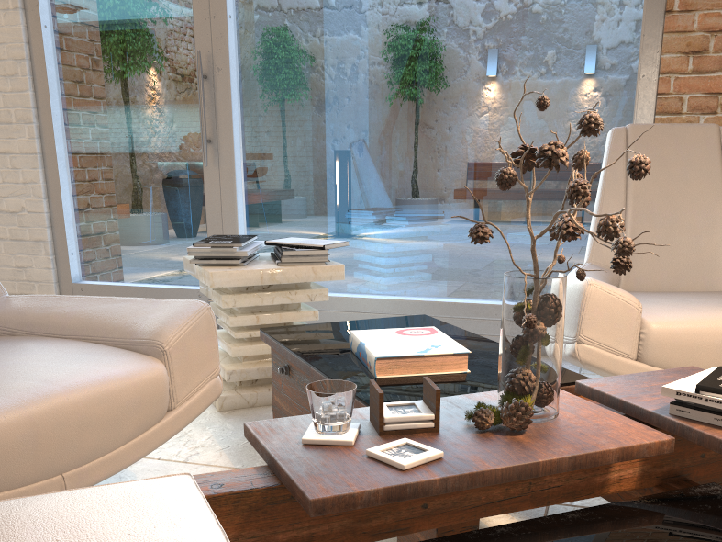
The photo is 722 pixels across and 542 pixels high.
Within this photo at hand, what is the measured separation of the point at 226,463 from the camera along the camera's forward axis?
7.67ft

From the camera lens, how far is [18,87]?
4298 millimetres

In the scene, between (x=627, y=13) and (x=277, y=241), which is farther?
(x=627, y=13)

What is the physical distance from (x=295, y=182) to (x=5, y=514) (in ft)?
10.1

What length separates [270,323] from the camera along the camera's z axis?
9.74ft

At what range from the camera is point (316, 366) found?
2.10 metres

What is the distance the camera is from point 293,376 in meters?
2.40

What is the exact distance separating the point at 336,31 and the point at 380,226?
0.87m

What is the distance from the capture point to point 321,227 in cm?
399

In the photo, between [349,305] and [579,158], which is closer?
[579,158]

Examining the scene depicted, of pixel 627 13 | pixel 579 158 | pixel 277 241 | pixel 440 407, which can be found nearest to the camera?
pixel 579 158

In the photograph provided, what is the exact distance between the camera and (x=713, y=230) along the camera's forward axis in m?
2.96

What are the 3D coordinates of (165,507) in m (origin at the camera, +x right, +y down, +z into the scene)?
(-0.27, 0.32, 1.05)

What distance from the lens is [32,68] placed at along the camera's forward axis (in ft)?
14.1

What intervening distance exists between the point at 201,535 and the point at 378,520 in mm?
457

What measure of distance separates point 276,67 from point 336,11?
0.37m

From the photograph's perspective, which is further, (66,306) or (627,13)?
(627,13)

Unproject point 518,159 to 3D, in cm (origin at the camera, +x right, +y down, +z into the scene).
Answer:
(26, -18, 136)

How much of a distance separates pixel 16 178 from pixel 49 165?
0.20 metres

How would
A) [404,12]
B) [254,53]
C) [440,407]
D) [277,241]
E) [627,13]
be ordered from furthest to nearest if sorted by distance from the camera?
[254,53]
[404,12]
[627,13]
[277,241]
[440,407]

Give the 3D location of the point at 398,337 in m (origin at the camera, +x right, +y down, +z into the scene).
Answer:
(0.10, 0.18, 2.20)

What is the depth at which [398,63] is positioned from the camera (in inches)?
149

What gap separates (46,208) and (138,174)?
0.55 m
